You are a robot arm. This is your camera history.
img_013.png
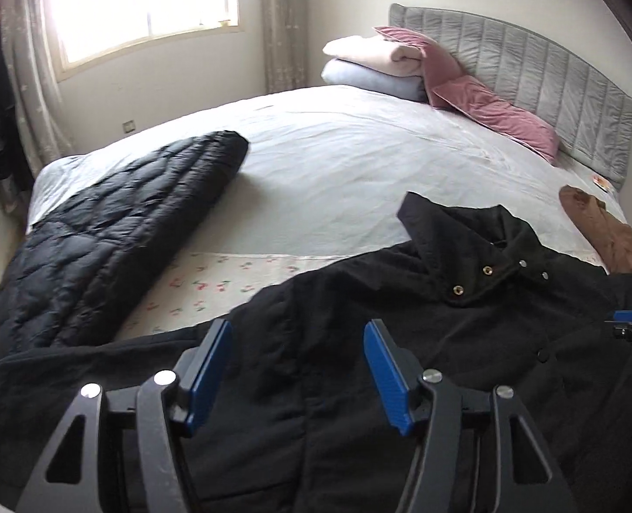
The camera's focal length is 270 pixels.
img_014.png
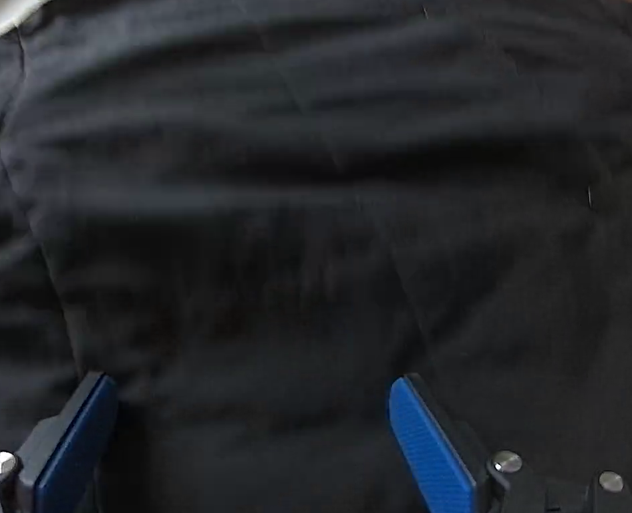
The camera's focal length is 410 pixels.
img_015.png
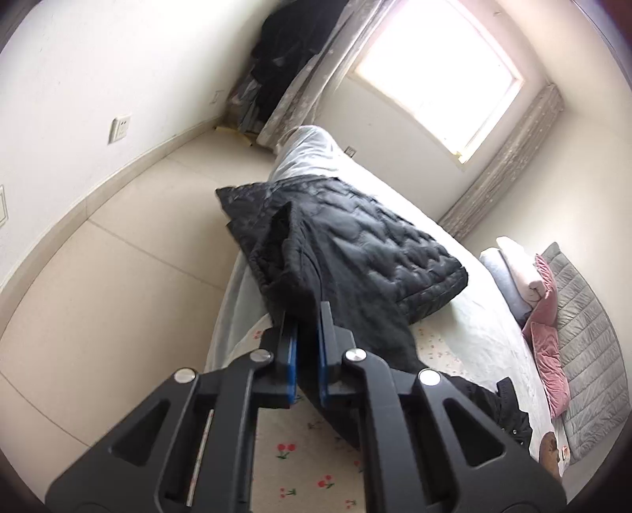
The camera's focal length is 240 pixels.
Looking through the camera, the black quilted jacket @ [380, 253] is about 0.320 m away.
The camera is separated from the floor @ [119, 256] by 0.563 m.
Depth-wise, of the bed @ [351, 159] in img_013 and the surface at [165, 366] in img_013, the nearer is the surface at [165, 366] in img_013.
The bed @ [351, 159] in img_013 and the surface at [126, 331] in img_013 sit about 0.493 m from each other.
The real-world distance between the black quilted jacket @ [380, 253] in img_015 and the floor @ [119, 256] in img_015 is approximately 0.694 m.
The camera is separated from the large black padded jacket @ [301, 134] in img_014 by 0.153 m.
